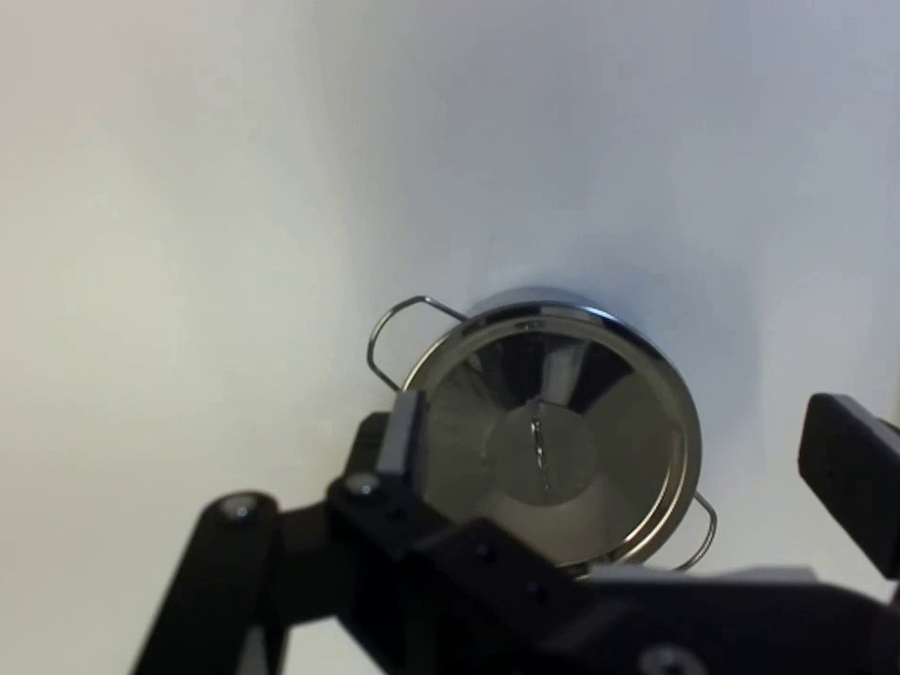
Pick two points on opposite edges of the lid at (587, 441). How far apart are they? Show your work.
Physical span ≈ 9.6 cm
Endpoints: (415, 367), (695, 487)
Span in the image = sqrt((695 - 415)^2 + (487 - 367)^2) = 305 px
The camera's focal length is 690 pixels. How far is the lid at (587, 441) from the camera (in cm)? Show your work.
Distance from the camera = focal length * physical span / span in the image = 690 * 9.6 / 305 = 21.7 cm
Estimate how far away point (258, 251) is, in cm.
28.4
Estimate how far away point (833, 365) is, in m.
0.271
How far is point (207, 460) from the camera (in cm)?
31.2
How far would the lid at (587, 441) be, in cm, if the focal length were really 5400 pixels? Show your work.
Distance from the camera = focal length * physical span / span in the image = 5400 * 9.6 / 305 = 170.0 cm
